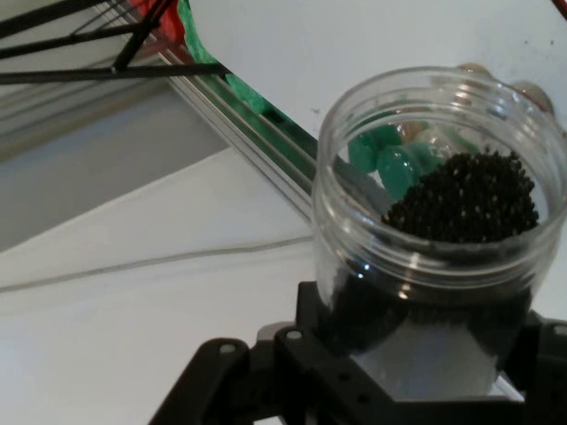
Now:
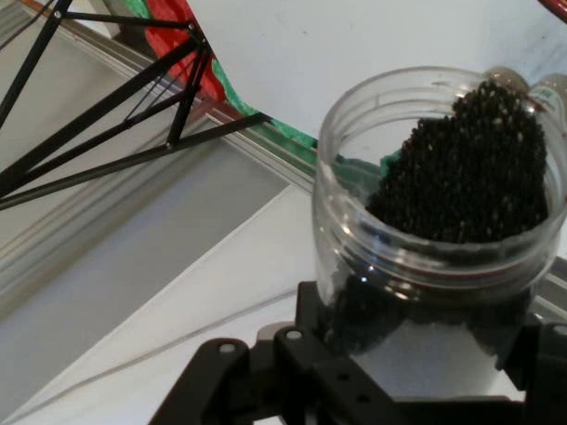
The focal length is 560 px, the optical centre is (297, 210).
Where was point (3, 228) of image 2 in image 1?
out of view
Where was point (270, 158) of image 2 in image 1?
[215, 114]
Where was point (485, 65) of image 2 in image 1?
[460, 60]
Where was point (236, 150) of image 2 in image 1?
[182, 99]
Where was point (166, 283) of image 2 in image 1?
[76, 214]
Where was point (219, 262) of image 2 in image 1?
[138, 206]
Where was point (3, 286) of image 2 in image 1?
out of view
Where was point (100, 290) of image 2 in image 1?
[2, 206]
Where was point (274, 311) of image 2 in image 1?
[185, 266]
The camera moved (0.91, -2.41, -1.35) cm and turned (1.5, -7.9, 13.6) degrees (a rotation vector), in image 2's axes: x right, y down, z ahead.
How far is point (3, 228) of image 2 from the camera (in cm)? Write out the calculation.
In image 1: out of view, so can't triangulate
Estimated depth ≈ 107.0 cm
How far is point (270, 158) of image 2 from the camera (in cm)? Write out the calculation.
In image 1: (215, 114)
Lens distortion: small
Without the rotation = (215, 114) rotated by (-1.5, 7.9, -13.6) degrees = (274, 143)
Disparity in y = 143 - 158 = -15 px
Pixels from centre = 143 - 210 = -67 px
Depth = (focal length × move down - pixels from centre × move ahead) / disparity = (560 × (-2.41) - (-67) × (-1.35)) / (-15) = (-1349.6 - 90.45) / (-15) = -1440.05 / (-15) = 96.0 cm
